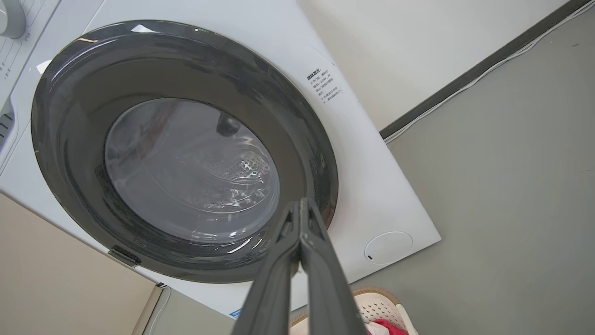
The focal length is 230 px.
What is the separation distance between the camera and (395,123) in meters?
0.694

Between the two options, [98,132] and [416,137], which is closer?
[98,132]

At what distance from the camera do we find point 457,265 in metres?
0.479

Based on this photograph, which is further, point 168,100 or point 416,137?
point 416,137

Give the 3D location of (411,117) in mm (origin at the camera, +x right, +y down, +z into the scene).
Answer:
(351, -164, 695)

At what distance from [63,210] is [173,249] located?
0.708 feet

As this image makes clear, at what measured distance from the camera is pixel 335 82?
0.303 m

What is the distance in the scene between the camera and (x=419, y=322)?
1.483 feet

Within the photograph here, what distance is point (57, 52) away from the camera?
0.275 metres

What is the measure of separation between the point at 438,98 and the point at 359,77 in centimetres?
26.2

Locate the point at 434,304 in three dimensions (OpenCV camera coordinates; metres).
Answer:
(0.280, 0.276, 0.456)

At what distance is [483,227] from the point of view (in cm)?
49.1

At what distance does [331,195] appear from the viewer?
14.59 inches

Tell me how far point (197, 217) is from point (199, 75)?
0.980 ft

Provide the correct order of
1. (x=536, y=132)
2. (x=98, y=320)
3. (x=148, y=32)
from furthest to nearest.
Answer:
(x=98, y=320) → (x=536, y=132) → (x=148, y=32)

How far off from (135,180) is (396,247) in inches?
21.75

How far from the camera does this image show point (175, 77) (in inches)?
10.87

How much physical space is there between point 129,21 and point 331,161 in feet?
0.996

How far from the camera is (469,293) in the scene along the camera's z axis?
1.424 feet

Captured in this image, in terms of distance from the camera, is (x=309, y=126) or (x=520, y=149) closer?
(x=309, y=126)

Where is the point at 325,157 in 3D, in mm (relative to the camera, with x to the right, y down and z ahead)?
(41, -19, 332)

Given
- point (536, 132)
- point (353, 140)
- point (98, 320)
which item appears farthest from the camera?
point (98, 320)

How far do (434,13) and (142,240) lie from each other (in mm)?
861
